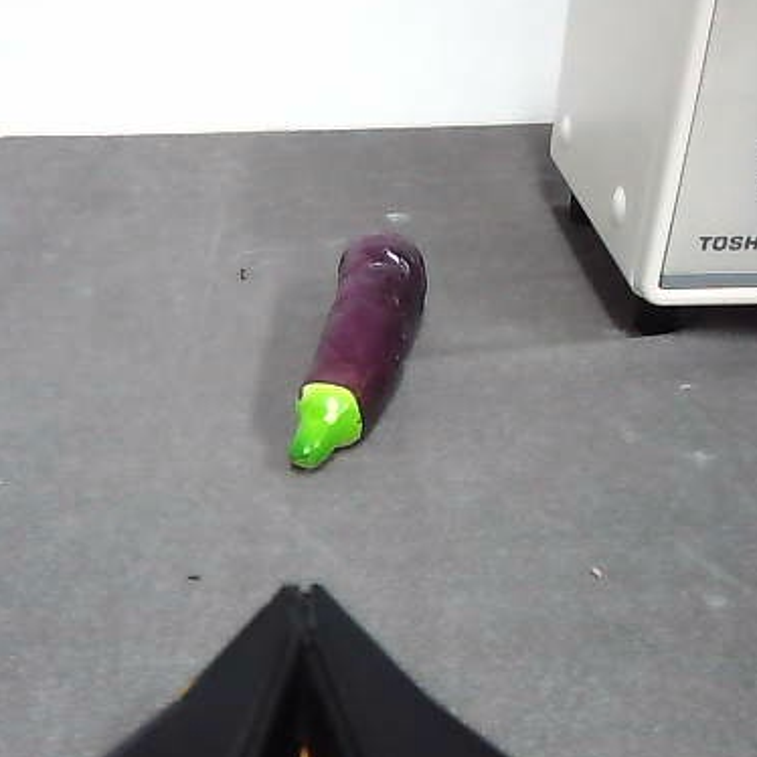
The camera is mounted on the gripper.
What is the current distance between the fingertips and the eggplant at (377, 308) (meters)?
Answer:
I estimate 0.29 m.
